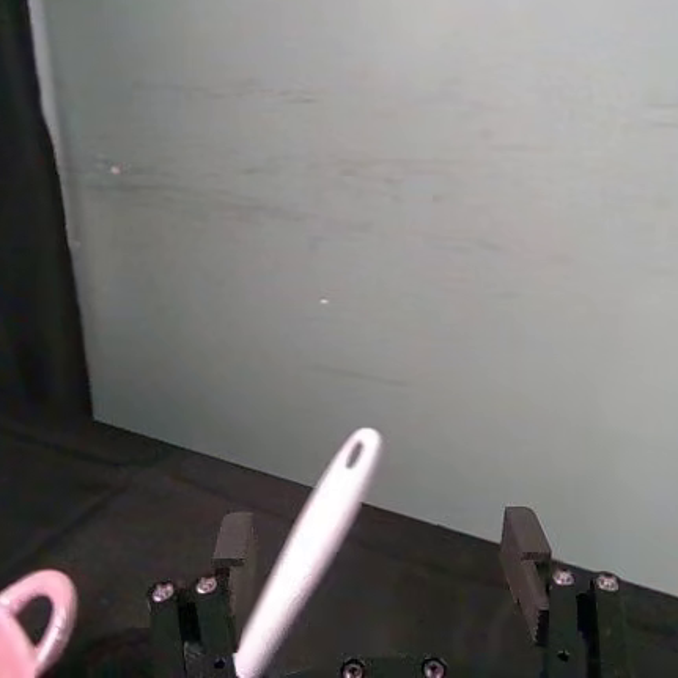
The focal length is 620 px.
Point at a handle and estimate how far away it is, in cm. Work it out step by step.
Position in the image: (324, 521)
Edges: (285, 543), (327, 564)
Span in pixels = sqrt((327 - 285)^2 + (564 - 543)^2) = 47 px
Actual span: about 1.6 cm
Depth = focal length * actual span / span in pixels = 620 * 1.6 / 47 = 21.1 cm
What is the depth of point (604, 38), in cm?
55.5
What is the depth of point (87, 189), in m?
0.871
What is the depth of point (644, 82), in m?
0.552
